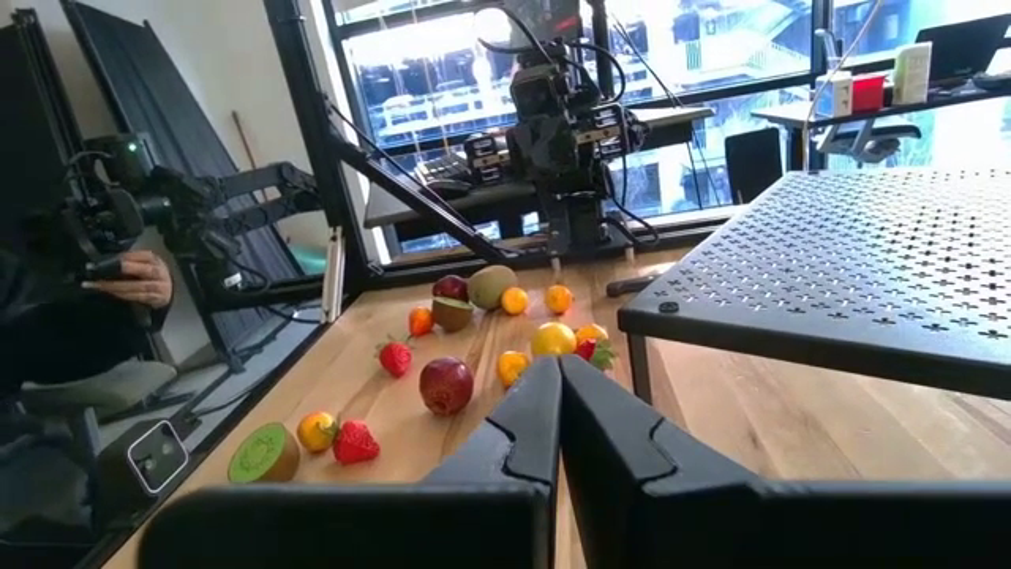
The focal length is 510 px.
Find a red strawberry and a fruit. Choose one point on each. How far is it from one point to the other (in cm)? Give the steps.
Red strawberry: pixel (356, 448), depth ~ 39.4 cm
Fruit: pixel (447, 378), depth ~ 42.8 cm
Offset across the image ~ 8.2 cm
Depth offset = 42.8 - 39.4 = 3.4 cm
Straight-line distance = sqrt(offset across the image**2 + depth offset**2) = sqrt(8.2**2 + 3.4**2) = 8.9 cm
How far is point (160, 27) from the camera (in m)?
3.250
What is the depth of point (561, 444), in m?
0.089
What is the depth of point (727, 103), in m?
3.418
